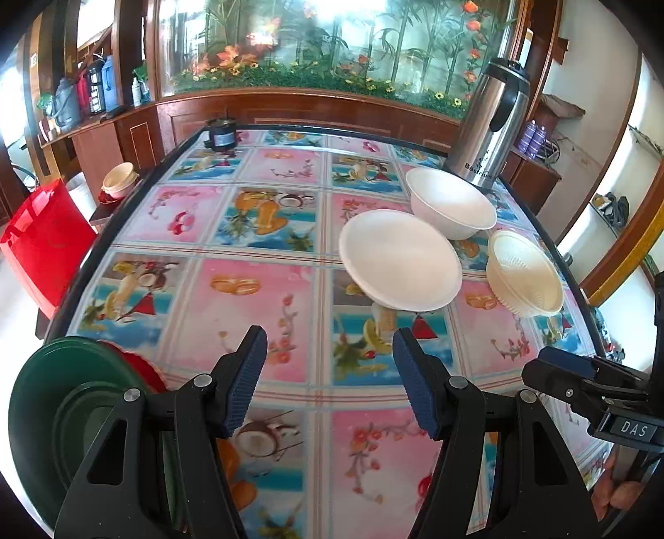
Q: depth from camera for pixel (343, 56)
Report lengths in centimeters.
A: 87.2cm
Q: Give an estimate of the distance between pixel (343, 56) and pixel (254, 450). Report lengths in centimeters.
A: 134.7cm
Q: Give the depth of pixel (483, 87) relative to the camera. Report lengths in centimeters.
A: 32.8cm
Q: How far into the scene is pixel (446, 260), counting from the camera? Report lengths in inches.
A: 10.0in
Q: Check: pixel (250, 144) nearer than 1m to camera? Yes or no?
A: Yes
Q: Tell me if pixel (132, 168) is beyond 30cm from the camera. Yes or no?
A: Yes
